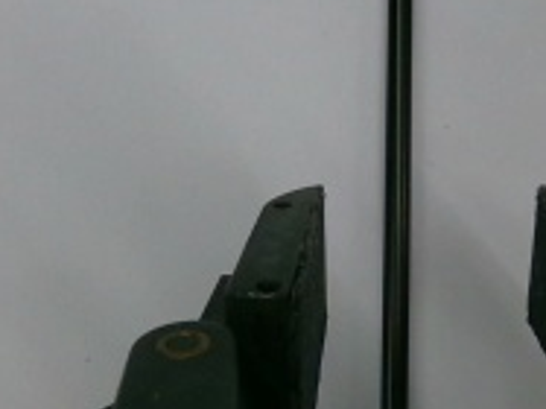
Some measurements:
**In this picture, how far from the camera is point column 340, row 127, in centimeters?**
Around 14.5 centimeters.

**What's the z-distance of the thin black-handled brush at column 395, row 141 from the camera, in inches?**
Around 5.5 inches.

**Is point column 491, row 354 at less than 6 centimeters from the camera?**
No.

